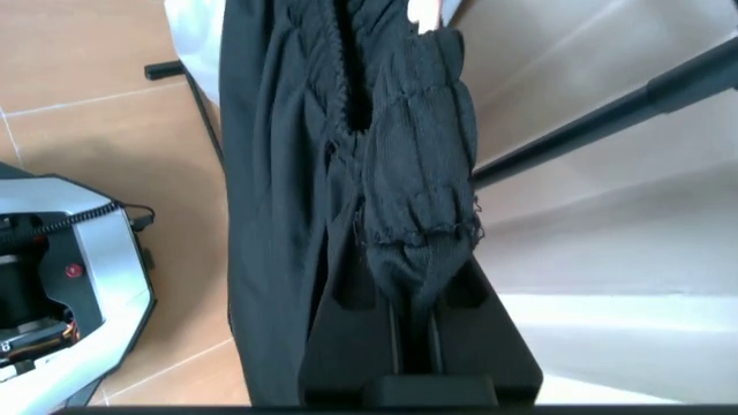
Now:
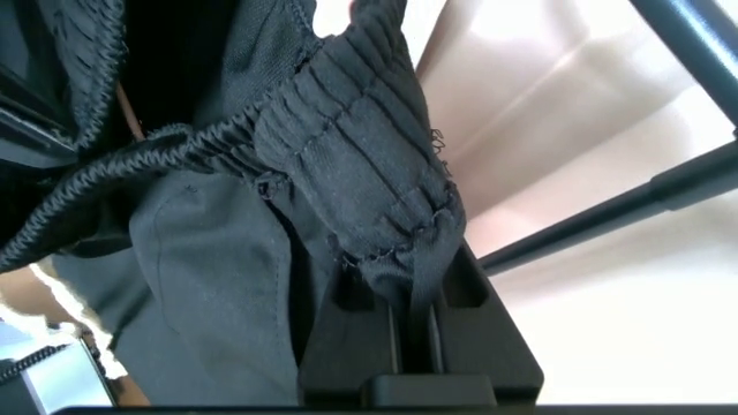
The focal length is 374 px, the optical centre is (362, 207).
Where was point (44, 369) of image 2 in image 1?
[91, 228]
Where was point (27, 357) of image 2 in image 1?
[78, 214]
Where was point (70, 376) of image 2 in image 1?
[112, 241]
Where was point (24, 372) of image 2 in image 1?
[75, 226]
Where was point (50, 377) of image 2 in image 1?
[96, 237]
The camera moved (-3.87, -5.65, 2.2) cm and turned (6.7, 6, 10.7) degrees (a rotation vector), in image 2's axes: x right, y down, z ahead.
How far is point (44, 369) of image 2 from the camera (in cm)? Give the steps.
Same point in image 1: (91, 228)
Lens distortion: small
With the camera's turn undone = (91, 228) rotated by (-6.7, -6, -10.7) degrees = (33, 336)
Parallax in y = 336 - 369 = -33 px
Pixels from centre = 336 - 207 = 129 px
Depth = (focal length * move down - pixels from centre * move ahead) / parallax = (374 * (-5.65) - 129 * 2.2) / (-33) = (-2113.1 - 283.8) / (-33) = -2396.9 / (-33) = 72.6 cm
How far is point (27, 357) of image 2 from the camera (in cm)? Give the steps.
Same point in image 1: (78, 214)
Lens distortion: small
With the camera's turn undone = (78, 214) rotated by (-6.7, -6, -10.7) degrees = (16, 323)
Parallax in y = 323 - 357 = -34 px
Pixels from centre = 323 - 207 = 116 px
Depth = (focal length * move down - pixels from centre * move ahead) / parallax = (374 * (-5.65) - 116 * 2.2) / (-34) = (-2113.1 - 255.2) / (-34) = -2368.3 / (-34) = 69.7 cm
